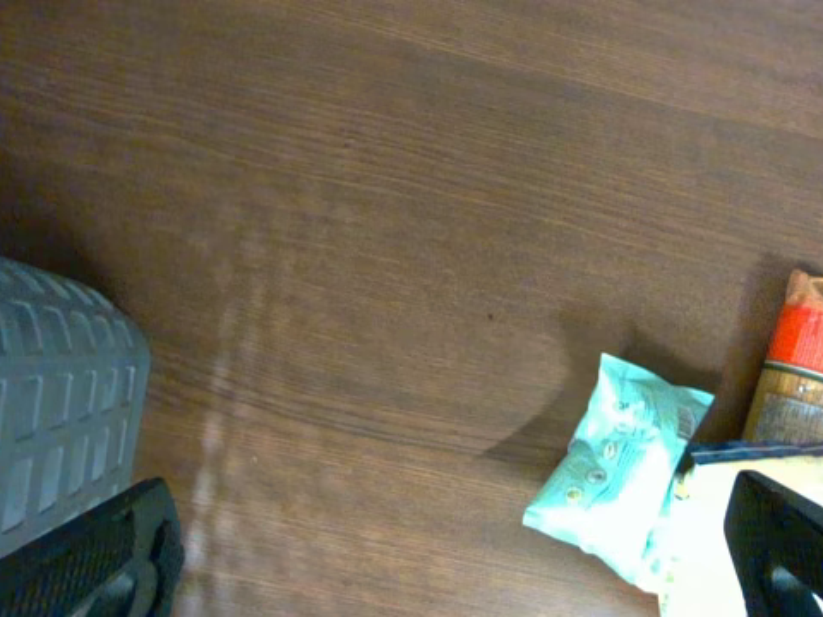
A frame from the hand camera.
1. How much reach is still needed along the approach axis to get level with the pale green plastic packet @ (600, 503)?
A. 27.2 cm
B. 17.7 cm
B.
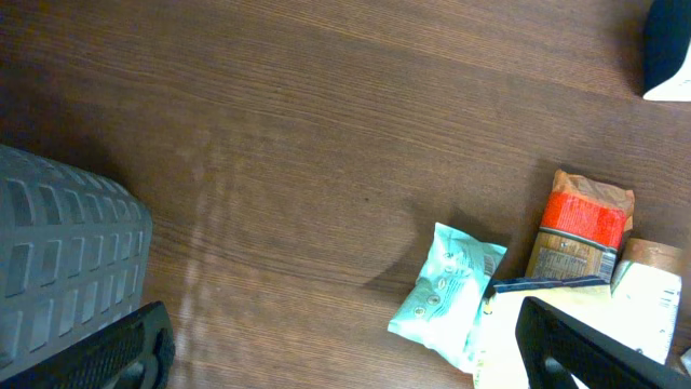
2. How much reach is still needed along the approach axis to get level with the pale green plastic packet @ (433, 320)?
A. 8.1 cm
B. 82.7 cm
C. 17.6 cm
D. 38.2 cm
C.
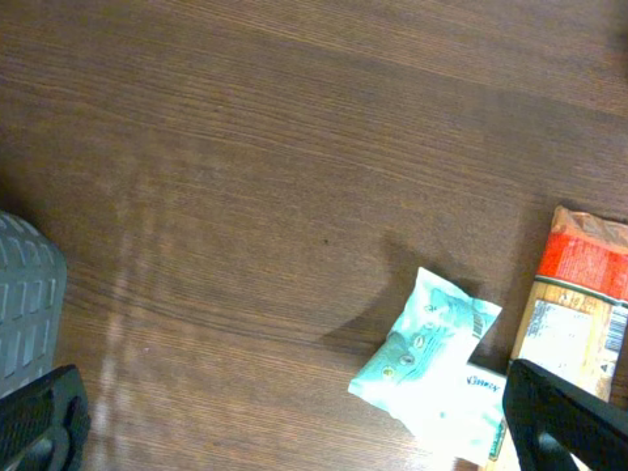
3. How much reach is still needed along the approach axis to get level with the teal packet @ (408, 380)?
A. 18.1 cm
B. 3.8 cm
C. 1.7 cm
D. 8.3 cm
A.
